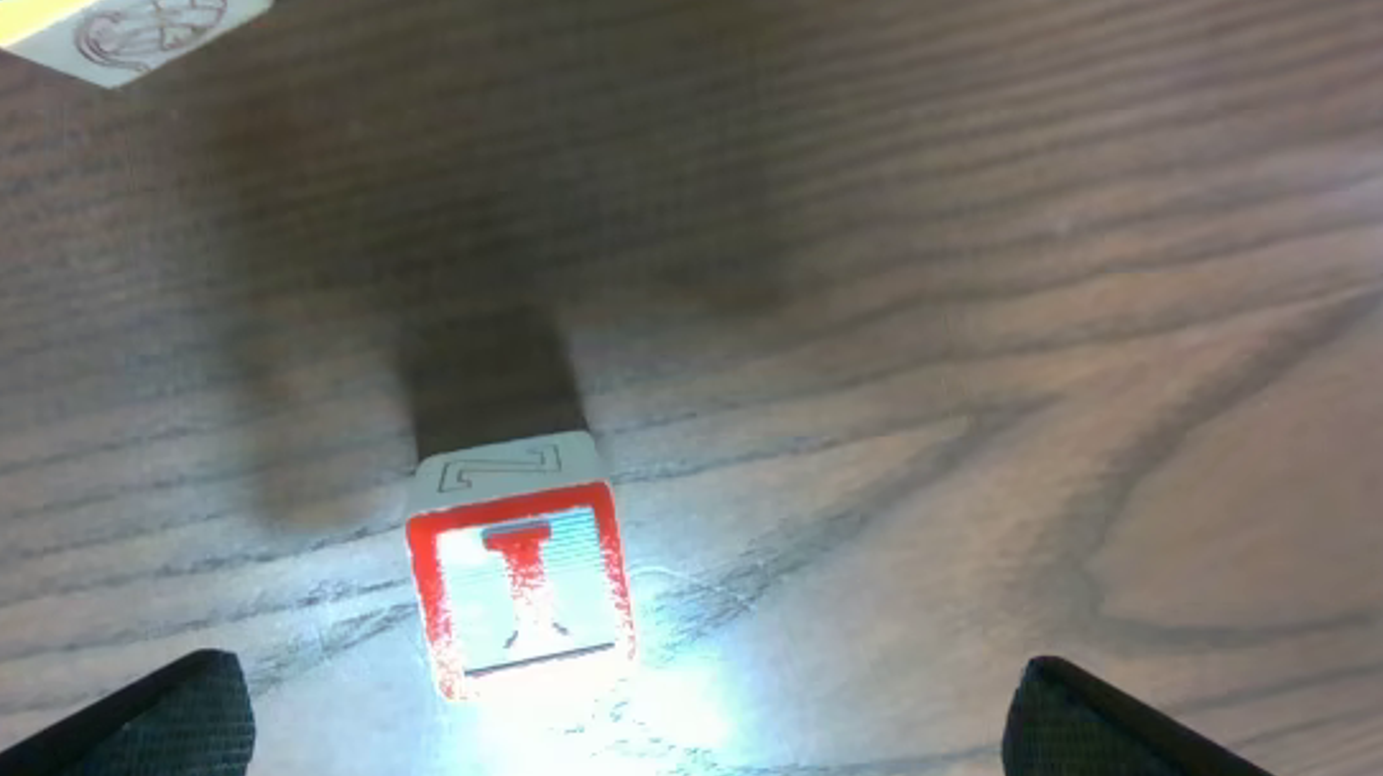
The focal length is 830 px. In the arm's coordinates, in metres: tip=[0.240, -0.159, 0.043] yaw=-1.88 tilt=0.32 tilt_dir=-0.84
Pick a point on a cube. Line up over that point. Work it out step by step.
Cube: pixel (100, 11)
Spot straight below the gripper: (584, 607)
Offset right in the picture: about -0.059 m
Offset up in the picture: about 0.079 m
Picture right, in the arm's axes = (cos(yaw), sin(yaw)) = (cos(-1.88), sin(-1.88)) = (-0.304, -0.953)
Picture up, in the arm's axes = (-sin(yaw), cos(yaw)) = (0.953, -0.304)
Move = offset right * picture right + offset up * picture up = -0.059 * (-0.304, -0.953) + 0.079 * (0.953, -0.304) = (0.093, 0.032) m
Goal = tip + move = (0.240, -0.159) + (0.093, 0.032) = (0.333, -0.127) m
Length of the move = sqrt(0.093^2 + 0.032^2) = 0.098 m
Lined up before the move (within 0.02 m)? 0.098 >= 0.02, so no
